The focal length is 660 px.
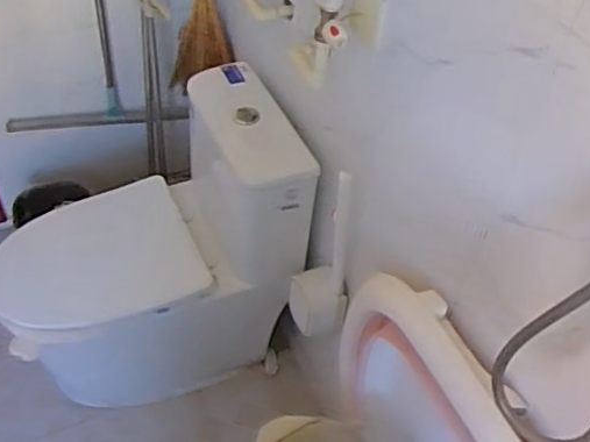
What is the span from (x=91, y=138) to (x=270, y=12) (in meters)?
0.866

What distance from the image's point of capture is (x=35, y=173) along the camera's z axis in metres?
1.957

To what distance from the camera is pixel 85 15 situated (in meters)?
1.691

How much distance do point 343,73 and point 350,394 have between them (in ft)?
2.096

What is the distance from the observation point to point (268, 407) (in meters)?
1.771

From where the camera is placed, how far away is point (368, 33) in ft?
3.545

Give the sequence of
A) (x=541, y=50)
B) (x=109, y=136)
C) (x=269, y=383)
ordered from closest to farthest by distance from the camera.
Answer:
(x=541, y=50)
(x=269, y=383)
(x=109, y=136)

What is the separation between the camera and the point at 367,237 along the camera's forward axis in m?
1.332

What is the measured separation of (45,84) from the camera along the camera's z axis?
1777 millimetres

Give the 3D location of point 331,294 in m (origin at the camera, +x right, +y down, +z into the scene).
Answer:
(0.077, 0.158, 1.415)

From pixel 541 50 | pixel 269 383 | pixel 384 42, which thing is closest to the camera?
pixel 541 50

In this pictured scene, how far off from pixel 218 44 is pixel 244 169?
0.479 metres

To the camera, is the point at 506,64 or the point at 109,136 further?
the point at 109,136

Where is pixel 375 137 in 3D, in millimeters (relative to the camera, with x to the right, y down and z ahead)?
(147, -152, 1217)

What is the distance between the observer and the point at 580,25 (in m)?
0.679

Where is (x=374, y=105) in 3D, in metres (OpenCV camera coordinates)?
(0.140, -0.205, 1.173)

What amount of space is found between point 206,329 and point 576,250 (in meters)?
0.951

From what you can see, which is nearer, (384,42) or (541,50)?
(541,50)

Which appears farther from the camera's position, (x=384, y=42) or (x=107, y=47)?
(x=107, y=47)

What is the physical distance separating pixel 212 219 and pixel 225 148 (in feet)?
0.965

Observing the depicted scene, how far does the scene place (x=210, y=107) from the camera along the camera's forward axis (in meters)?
1.470

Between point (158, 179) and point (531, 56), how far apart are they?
109.7 cm

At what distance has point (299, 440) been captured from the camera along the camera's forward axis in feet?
3.856
